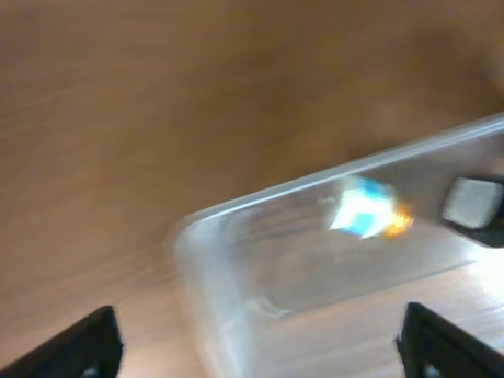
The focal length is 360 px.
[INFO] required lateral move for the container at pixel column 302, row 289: right
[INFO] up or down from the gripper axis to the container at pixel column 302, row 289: down
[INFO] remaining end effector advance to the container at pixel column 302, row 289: 17.6 cm
